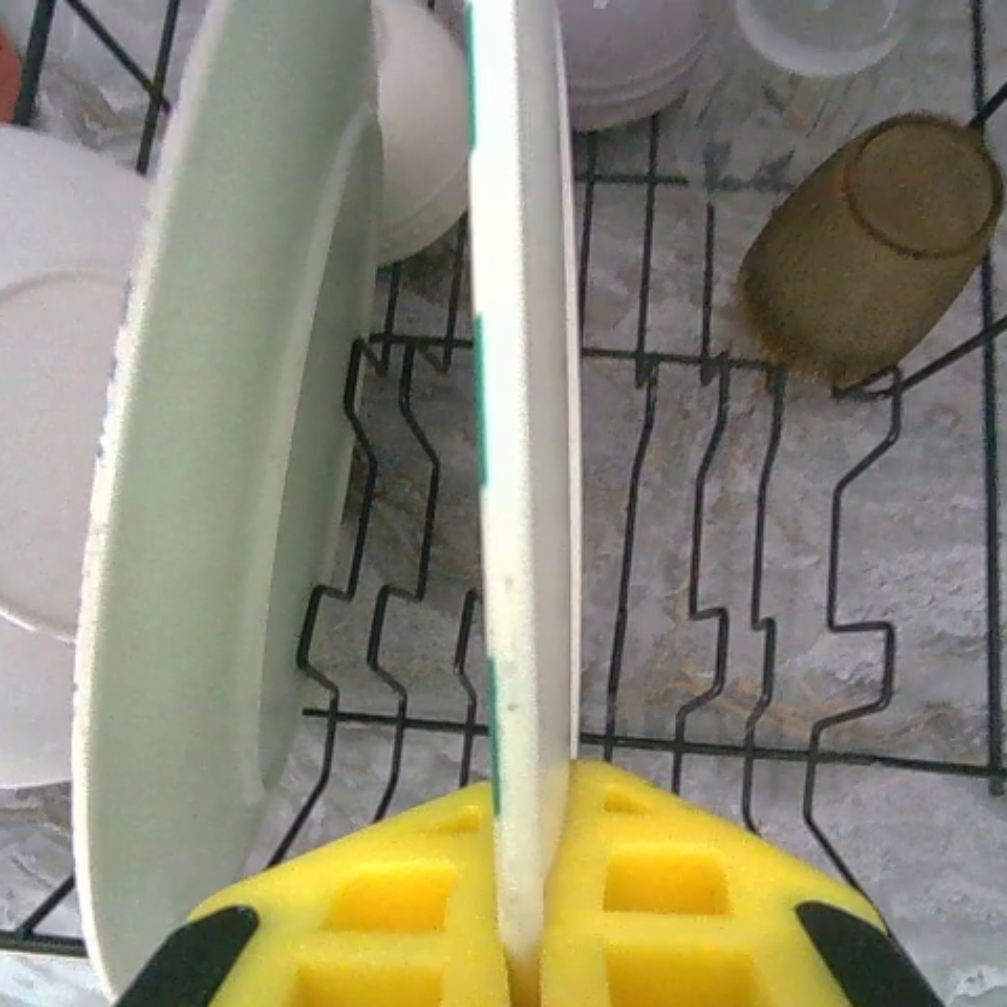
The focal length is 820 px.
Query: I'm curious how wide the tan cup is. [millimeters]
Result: I'd say 63 millimeters.
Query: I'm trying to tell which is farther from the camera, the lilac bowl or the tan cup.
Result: the lilac bowl
